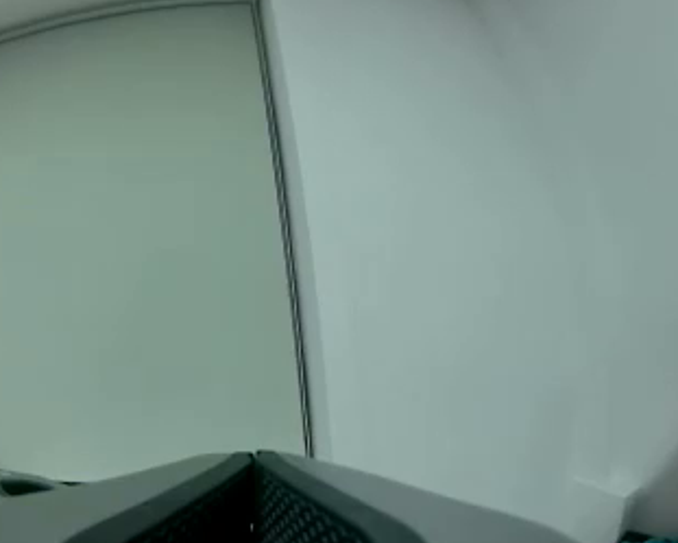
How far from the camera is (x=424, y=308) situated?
3.165 feet

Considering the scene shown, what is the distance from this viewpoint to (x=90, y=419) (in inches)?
30.51

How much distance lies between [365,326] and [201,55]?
1.218 m

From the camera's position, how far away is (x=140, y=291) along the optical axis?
0.903m

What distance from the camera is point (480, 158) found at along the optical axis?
1.150 m

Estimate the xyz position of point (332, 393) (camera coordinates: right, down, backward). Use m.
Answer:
(-0.009, 0.319, -0.839)

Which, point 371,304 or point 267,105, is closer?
point 371,304

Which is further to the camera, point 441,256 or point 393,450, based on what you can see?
point 441,256

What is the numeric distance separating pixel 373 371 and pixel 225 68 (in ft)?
4.050

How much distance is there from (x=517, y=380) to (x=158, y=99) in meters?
1.602

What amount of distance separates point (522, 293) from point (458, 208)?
1.159 feet

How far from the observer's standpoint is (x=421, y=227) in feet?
3.322

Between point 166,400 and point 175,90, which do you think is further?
point 175,90

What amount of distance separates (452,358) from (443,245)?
33.5 centimetres

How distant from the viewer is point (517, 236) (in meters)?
1.132

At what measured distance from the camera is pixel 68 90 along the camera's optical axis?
0.929 metres

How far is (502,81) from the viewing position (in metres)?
1.299

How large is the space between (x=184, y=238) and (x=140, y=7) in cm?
115.7

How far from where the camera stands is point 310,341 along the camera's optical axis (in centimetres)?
96.8

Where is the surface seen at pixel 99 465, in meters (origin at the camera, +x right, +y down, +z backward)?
(-0.728, 0.630, -0.755)

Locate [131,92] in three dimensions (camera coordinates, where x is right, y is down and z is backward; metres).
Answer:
(-0.753, -0.714, -1.011)
